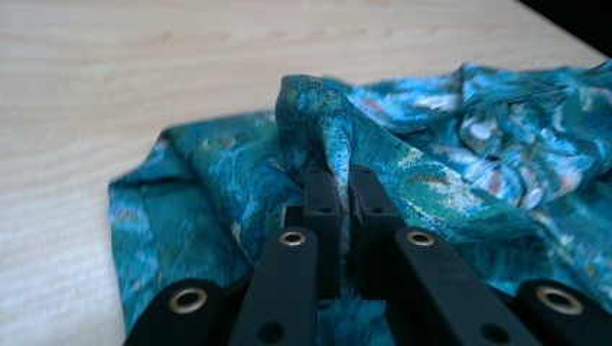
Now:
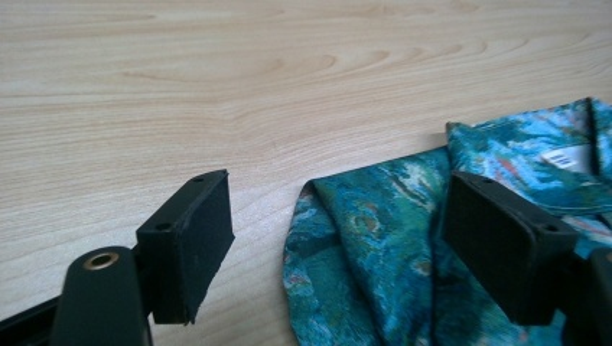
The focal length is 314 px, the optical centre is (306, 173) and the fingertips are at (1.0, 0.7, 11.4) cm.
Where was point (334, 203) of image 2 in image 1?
[186, 138]
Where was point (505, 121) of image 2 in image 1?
[384, 80]
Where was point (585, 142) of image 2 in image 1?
[455, 92]
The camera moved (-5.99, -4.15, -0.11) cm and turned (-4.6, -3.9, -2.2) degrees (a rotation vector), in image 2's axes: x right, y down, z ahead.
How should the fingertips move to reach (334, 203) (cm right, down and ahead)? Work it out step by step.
Same point in image 1: (186, 138)
Lens distortion: small
With the camera's turn undone = (186, 138) rotated by (4.6, 3.9, 2.2) degrees = (210, 109)
Shift in x = 210 - 334 = -124 px
Pixels from centre = 210 - 306 = -96 px
Depth = (focal length × move right - pixels from centre × move ahead) / shift = (314 × (-5.99) - (-96) × (-0.11)) / (-124) = (-1880.86 - 10.56) / (-124) = -1891.42 / (-124) = 15.3 cm
Right of the camera = (x - centre x) × depth / focal length = (334 - 306) × 15.3 / 314 = 1.4 cm
Down from the camera = (y - centre y) × depth / focal length = (203 - 173) × 15.3 / 314 = 1.5 cm
Offset = (right, down, depth) - fingertips = (1.4, 1.5, 15.3) - (1.0, 0.7, 11.4) = (0.4, 0.8, 3.9) cm
Between the fingers? no
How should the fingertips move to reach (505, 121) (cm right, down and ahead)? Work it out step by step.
Same point in image 1: (384, 80)
Lens distortion: small
With the camera's turn undone = (384, 80) rotated by (4.6, 3.9, 2.2) degrees = (414, 53)
Shift in x = 414 - 505 = -91 px
Pixels from centre = 414 - 306 = 108 px
Depth = (focal length × move right - pixels from centre × move ahead) / shift = (314 × (-5.99) - 108 × (-0.11)) / (-91) = (-1880.86 - (-11.88)) / (-91) = -1868.98 / (-91) = 20.5 cm
Right of the camera = (x - centre x) × depth / focal length = (505 - 306) × 20.5 / 314 = 13.0 cm
Down from the camera = (y - centre y) × depth / focal length = (121 - 173) × 20.5 / 314 = -3.4 cm
Offset = (right, down, depth) - fingertips = (13.0, -3.4, 20.5) - (1.0, 0.7, 11.4) = (12.0, -4.1, 9.1) cm
Between the fingers? no
